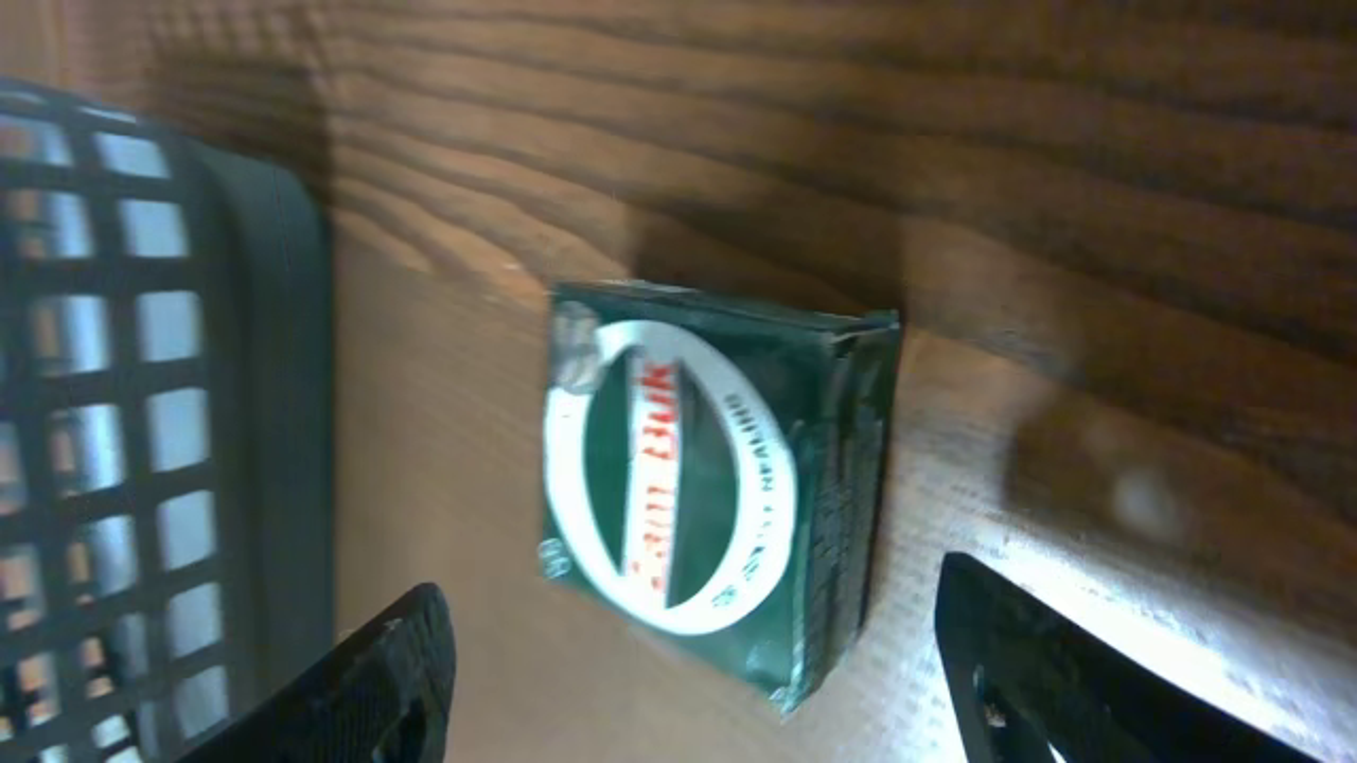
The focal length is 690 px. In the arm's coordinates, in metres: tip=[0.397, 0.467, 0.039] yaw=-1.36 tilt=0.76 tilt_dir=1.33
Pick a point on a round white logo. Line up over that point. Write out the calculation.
Round white logo: pixel (751, 569)
Spot straight below the gripper: (756, 583)
Offset right in the image ≈ -0.002 m
Offset up in the image ≈ 0.002 m
Image right, in the arm's axes = (cos(yaw), sin(yaw)) = (cos(-1.36), sin(-1.36)) = (0.209, -0.978)
Image up, in the arm's axes = (-sin(yaw), cos(yaw)) = (0.978, 0.209)
Move = offset right · image right + offset up · image up = -0.002 · (0.209, -0.978) + 0.002 · (0.978, 0.209) = (0.002, 0.002) m
Goal = tip + move = (0.397, 0.467) + (0.002, 0.002) = (0.399, 0.469) m
Length of the move = √(0.002² + 0.002²) = 0.003 m
Lined up to begin with (within 0.02 m)? 0.003 < 0.02, so yes
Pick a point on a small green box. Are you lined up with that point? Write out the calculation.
Small green box: pixel (717, 414)
Spot straight below the gripper: (756, 583)
Offset right in the image ≈ -0.007 m
Offset up in the image ≈ 0.027 m
Image right, in the arm's axes = (cos(yaw), sin(yaw)) = (cos(-1.36), sin(-1.36)) = (0.209, -0.978)
Image up, in the arm's axes = (-sin(yaw), cos(yaw)) = (0.978, 0.209)
Move = offset right · image right + offset up · image up = -0.007 · (0.209, -0.978) + 0.027 · (0.978, 0.209) = (0.025, 0.012) m
Goal = tip + move = (0.397, 0.467) + (0.025, 0.012) = (0.422, 0.479) m
Length of the move = √(0.025² + 0.012²) = 0.028 m
Lined up (within 0.02 m)? 0.028 ≥ 0.02, so no
